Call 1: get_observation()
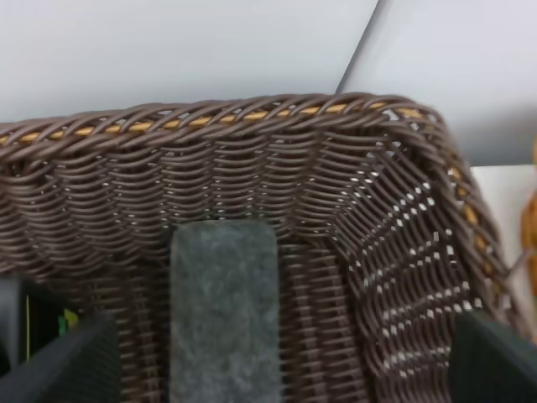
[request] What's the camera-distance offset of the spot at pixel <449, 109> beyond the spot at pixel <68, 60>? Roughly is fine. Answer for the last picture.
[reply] 12 cm
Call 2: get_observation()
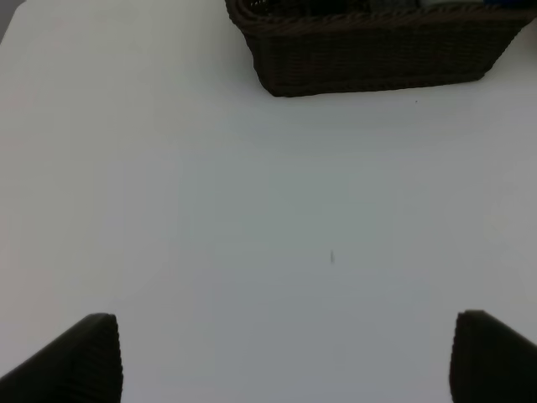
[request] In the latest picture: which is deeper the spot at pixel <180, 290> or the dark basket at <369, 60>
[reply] The dark basket at <369, 60>
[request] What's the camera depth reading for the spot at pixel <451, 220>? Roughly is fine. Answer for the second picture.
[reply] 44 cm
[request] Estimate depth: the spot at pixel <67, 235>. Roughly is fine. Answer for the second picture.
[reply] 43 cm
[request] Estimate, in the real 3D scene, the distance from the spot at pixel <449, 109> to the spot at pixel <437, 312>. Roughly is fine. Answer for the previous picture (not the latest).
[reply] 23 cm
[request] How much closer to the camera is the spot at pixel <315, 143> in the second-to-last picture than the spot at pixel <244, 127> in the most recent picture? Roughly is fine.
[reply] 18 cm
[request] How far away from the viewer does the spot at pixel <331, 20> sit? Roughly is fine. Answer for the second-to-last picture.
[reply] 36 cm
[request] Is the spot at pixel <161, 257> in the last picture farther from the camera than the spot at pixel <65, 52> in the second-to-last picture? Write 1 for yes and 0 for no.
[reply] 1
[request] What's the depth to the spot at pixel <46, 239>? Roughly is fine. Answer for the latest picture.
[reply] 43 cm
